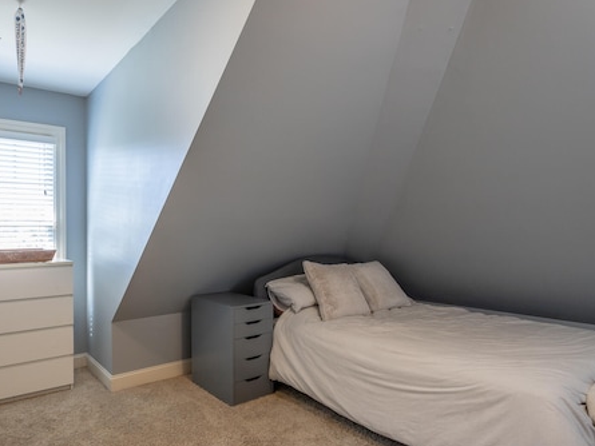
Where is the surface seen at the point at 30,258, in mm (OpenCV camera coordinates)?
(-1850, 245, 2808)

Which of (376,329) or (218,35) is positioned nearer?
(218,35)

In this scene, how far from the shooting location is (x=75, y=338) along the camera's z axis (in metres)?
3.39

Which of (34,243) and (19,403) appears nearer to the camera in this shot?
(19,403)

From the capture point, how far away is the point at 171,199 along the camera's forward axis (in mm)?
2405

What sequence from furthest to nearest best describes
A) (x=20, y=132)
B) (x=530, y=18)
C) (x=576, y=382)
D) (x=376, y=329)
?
(x=20, y=132) → (x=376, y=329) → (x=530, y=18) → (x=576, y=382)

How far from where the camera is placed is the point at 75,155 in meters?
3.46

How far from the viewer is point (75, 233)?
343 centimetres

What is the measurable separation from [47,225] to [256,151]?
1.99m

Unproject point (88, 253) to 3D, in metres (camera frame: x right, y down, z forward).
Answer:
(-1.72, 0.25, 3.39)

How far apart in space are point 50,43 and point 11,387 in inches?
87.8

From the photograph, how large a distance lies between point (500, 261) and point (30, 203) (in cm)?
360

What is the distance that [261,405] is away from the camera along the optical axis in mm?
2755

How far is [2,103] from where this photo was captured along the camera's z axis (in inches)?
122

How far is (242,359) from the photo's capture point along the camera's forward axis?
110 inches

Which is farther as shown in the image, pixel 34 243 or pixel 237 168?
pixel 34 243

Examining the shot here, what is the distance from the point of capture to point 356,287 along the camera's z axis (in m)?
3.17

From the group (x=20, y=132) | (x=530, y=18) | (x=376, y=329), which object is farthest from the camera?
(x=20, y=132)

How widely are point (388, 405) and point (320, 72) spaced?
5.86ft

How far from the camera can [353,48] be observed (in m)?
2.35

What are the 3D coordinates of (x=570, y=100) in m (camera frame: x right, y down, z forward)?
(1.37, -0.61, 2.33)

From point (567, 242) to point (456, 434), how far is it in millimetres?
1589

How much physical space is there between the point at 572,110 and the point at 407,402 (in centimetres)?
171
